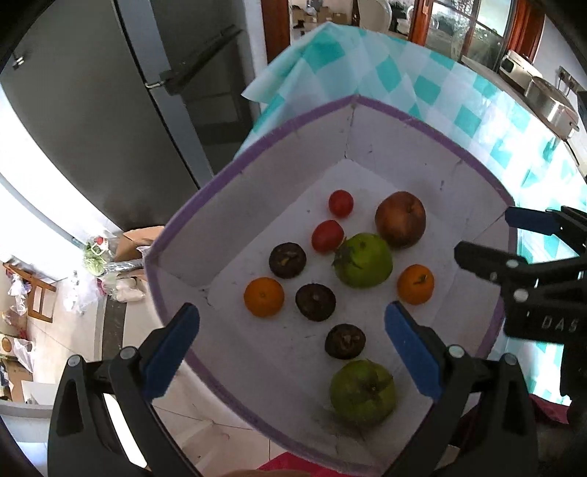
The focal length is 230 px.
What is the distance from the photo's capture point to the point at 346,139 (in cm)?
29.3

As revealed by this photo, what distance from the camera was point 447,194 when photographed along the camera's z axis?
24.7 cm

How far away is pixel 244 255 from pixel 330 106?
0.203 m

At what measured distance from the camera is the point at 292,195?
0.289 metres

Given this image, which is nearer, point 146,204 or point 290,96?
point 290,96

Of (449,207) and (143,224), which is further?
(143,224)

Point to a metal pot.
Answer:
[550, 103]

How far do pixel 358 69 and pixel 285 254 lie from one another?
0.903 ft

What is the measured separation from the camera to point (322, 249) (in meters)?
0.250

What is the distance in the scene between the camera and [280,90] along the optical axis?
0.744 ft

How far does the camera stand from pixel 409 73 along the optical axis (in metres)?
0.328

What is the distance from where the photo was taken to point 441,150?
0.709ft

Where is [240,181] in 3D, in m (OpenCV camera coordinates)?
(-0.047, -0.055, 0.199)

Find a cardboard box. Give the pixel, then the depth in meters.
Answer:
(136, 242), 0.856 meters

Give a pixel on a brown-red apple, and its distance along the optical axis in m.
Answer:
(401, 219), 0.224 m

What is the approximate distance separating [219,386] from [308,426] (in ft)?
0.276

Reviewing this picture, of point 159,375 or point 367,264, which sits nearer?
point 159,375

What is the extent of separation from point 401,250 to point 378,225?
0.160 ft

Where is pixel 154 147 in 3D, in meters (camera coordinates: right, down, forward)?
(-0.349, -0.240, 0.460)

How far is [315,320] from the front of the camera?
0.710 feet

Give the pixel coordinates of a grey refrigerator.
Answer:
(110,110)
